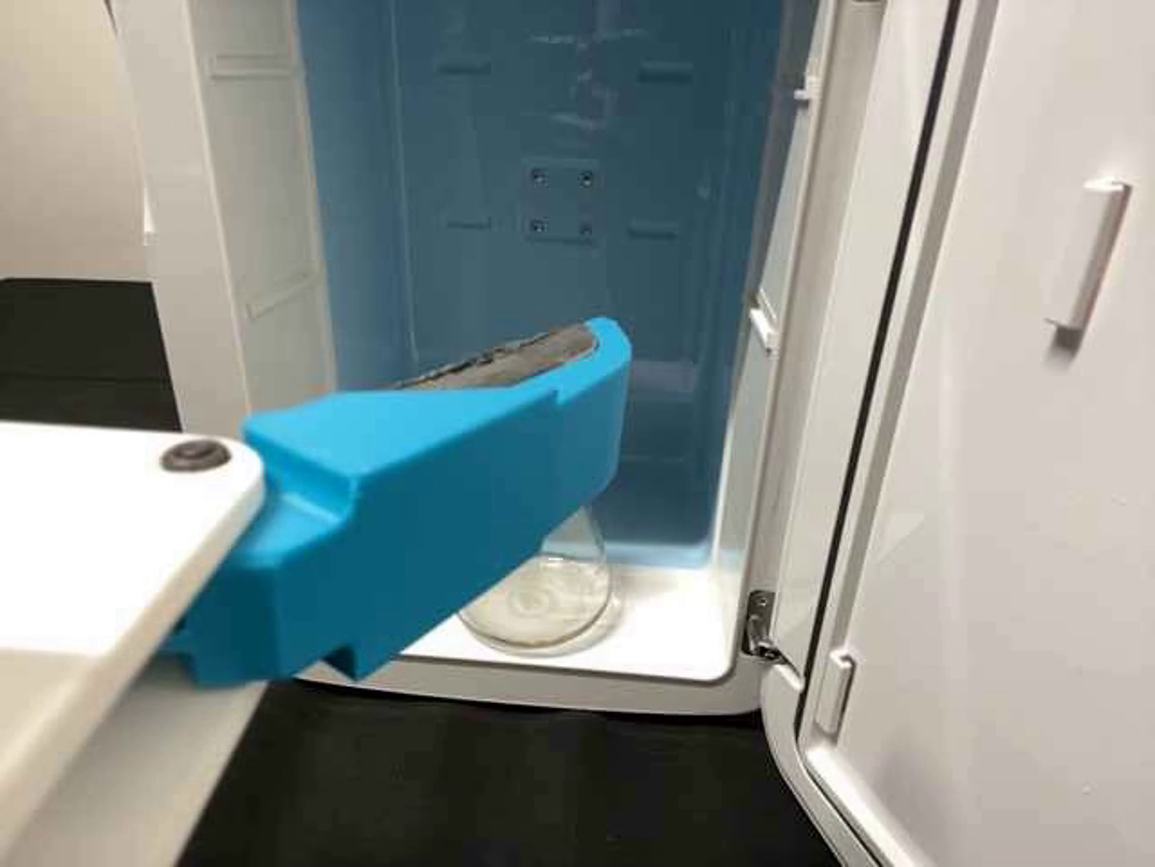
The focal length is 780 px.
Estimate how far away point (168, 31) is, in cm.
26.3
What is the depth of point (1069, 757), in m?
0.205
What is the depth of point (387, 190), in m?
0.450
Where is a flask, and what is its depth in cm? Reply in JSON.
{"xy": [544, 605], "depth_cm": 38.5}
